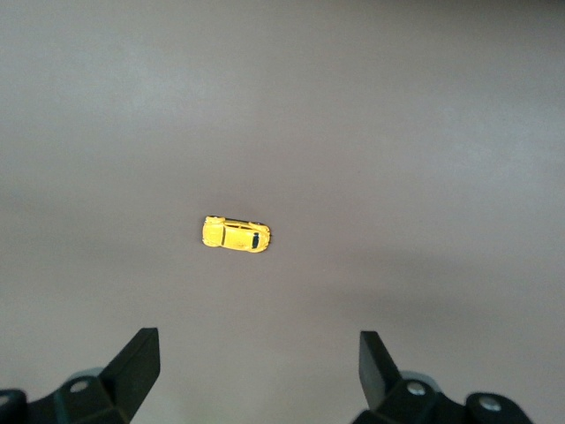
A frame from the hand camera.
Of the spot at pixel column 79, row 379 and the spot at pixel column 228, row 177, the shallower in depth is the spot at pixel column 79, row 379.
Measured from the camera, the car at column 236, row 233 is 52.0 centimeters away.
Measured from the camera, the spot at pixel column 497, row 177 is 53.2 centimeters away.
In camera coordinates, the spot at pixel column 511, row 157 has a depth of 52.6 centimeters.
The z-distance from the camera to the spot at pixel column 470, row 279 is 56.1 centimeters.
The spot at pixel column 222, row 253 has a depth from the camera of 56.5 centimeters.
